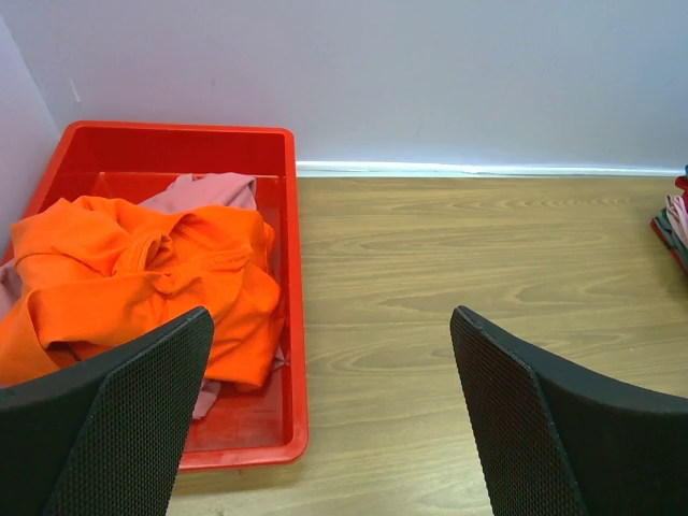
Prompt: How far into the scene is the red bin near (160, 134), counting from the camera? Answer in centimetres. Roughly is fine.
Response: The distance from the camera to the red bin near (160, 134) is 56 centimeters.

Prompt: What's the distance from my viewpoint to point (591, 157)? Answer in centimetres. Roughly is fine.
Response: The distance between the lens and point (591, 157) is 76 centimeters.

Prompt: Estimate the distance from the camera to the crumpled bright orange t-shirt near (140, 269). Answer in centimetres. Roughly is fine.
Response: The distance between the lens and the crumpled bright orange t-shirt near (140, 269) is 30 centimeters.

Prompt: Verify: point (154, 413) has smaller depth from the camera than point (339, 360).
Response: Yes

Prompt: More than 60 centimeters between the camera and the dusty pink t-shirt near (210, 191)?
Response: No

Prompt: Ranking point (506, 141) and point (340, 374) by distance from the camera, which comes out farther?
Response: When point (506, 141) and point (340, 374) are compared by camera distance, the farther is point (506, 141).

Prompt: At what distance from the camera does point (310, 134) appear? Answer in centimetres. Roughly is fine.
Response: From the look of it, point (310, 134) is 64 centimeters from the camera.

